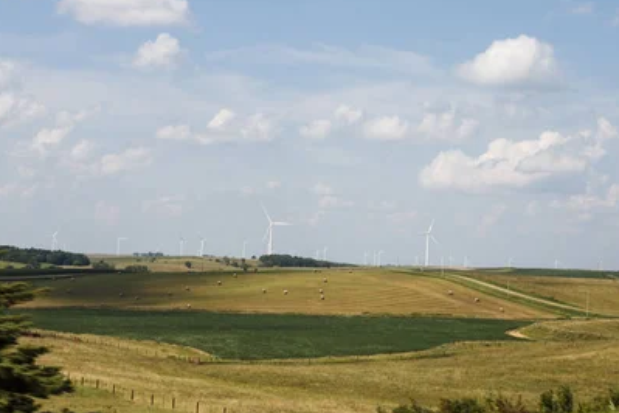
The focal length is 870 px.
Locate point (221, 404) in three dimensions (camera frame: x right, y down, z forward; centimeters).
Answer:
(-561, 1254, 5559)

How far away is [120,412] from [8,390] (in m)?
39.5

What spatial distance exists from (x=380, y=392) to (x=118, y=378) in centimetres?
1979

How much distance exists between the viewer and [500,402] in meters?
28.5

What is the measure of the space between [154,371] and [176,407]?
834 inches

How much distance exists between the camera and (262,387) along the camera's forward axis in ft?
222

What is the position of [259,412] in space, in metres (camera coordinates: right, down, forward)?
(-2.96, 12.23, 52.20)

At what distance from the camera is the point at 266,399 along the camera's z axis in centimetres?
5898

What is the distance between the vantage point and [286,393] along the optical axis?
208ft

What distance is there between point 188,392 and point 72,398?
10310 millimetres

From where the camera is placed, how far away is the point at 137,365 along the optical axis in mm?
77280

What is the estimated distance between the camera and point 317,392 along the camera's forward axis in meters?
65.3

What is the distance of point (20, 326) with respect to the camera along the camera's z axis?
12581mm

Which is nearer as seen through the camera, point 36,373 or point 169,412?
point 36,373

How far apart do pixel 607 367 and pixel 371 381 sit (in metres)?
20.8

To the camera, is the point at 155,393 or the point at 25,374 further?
the point at 155,393

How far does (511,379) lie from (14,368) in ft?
214

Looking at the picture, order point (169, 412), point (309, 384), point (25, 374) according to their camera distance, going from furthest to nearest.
point (309, 384), point (169, 412), point (25, 374)

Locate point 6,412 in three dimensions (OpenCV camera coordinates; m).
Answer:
(-4.12, 2.80, 11.95)

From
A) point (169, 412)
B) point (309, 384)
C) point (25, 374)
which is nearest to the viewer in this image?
point (25, 374)

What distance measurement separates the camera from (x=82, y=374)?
6592 centimetres

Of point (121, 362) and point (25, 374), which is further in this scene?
point (121, 362)

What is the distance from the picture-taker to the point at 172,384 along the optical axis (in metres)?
65.4
